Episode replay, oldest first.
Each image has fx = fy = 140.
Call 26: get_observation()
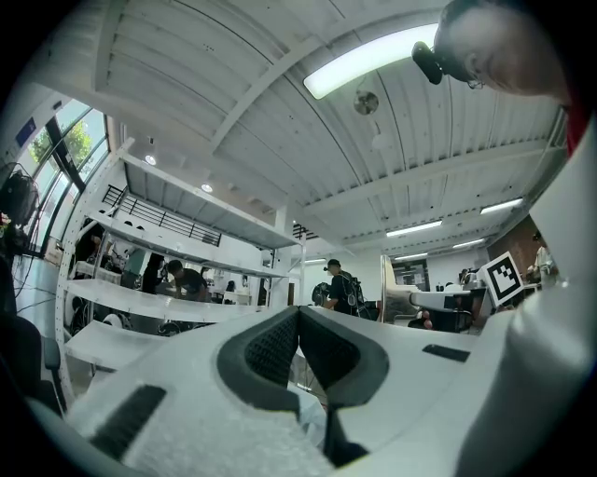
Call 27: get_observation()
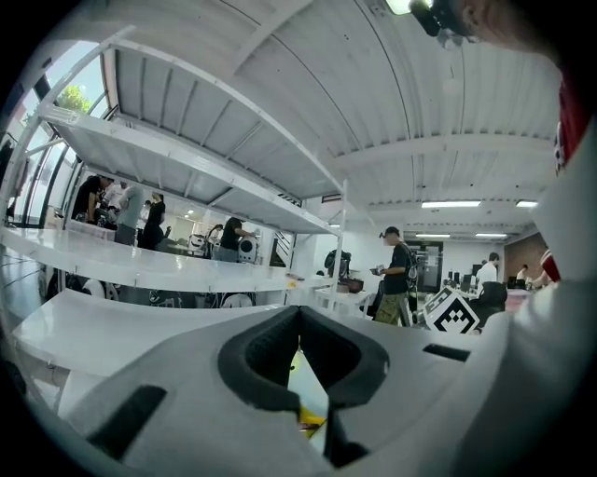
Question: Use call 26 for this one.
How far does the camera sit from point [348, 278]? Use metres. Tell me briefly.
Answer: Depth: 1.89m.

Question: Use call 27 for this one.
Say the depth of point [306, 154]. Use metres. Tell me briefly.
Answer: The depth is 0.86m.

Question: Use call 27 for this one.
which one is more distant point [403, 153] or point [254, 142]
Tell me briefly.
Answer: It's point [403, 153].

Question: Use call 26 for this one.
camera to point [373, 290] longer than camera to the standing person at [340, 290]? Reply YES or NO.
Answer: YES

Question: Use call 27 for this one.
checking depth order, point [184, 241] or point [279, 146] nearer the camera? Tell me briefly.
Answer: Point [279, 146], I think.

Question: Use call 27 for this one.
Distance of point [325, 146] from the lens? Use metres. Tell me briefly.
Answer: Depth: 1.98m.

